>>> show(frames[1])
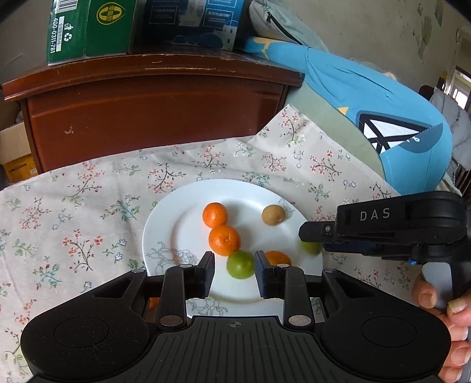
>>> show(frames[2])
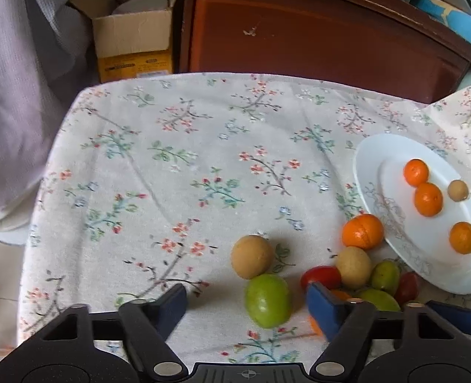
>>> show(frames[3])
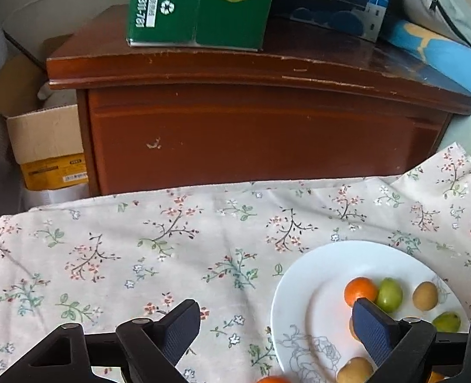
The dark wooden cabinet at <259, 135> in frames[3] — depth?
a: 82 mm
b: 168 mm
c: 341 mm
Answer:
c
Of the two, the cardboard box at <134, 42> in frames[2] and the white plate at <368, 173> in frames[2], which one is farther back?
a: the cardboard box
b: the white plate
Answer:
a
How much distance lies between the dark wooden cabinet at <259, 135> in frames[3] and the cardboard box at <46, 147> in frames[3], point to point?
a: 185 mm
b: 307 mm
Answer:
b
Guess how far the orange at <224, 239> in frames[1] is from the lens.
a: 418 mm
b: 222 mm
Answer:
b
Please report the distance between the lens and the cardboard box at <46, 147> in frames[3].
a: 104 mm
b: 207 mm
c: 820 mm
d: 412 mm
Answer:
d
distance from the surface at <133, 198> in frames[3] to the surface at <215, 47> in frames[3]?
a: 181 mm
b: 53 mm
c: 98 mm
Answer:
a
